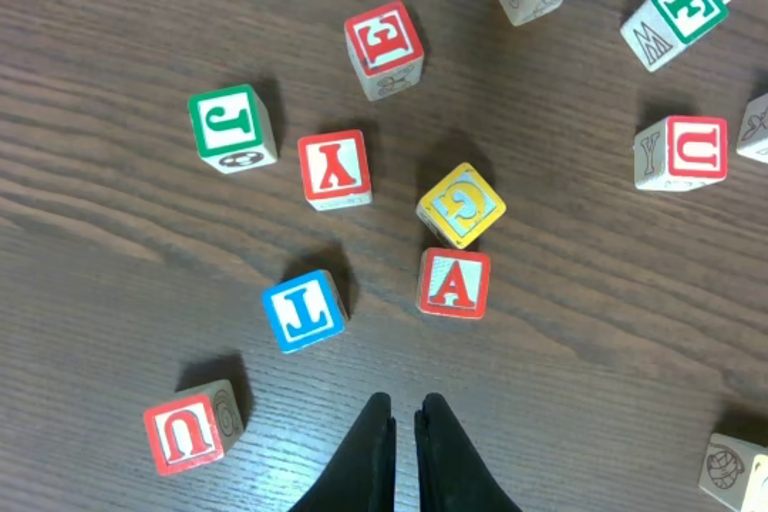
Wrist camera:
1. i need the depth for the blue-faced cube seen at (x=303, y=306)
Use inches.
about 8.2in
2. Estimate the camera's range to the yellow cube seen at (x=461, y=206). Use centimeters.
about 21.3cm
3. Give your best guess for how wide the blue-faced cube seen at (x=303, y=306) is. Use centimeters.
about 3.3cm
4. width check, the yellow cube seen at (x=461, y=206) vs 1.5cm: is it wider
yes
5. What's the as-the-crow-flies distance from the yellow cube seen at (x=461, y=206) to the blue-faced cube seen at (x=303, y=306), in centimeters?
about 8.5cm
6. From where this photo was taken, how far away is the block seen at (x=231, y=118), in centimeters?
about 21.2cm
